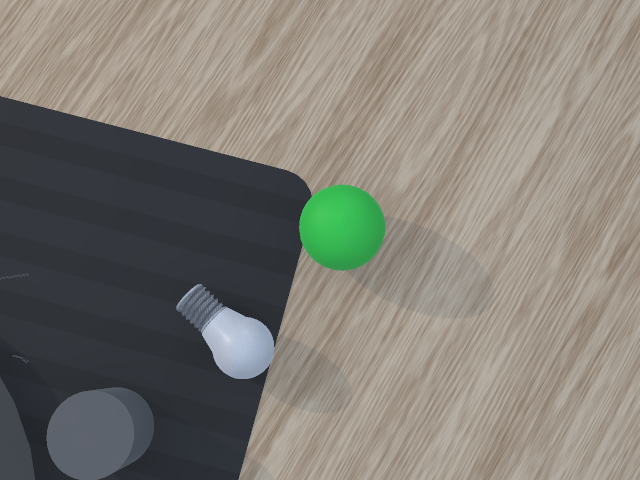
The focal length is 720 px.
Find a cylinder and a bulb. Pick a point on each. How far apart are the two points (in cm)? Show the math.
Cylinder: pixel (99, 432), depth ~ 30.0 cm
Bulb: pixel (229, 334), depth ~ 31.8 cm
Offset across the image ~ 6.5 cm
Depth offset = 31.8 - 30.0 = 1.8 cm
Distance = sqrt(offset across the image**2 + depth offset**2) = sqrt(6.5**2 + 1.8**2) = 6.7 cm
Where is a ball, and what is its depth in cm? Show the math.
Position in the image: (342, 227)
Edges: (311, 197), (371, 257)
Apparent size = sqrt((371 - 311)**2 + (257 - 197)**2) = 85 px
True size ~ 3.8 cm
Distance = focal length * true size / apparent size = 720 * 3.8 / 85 = 32.2 cm
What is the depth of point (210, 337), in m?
0.322
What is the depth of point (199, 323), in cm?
32.8
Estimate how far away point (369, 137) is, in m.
0.360
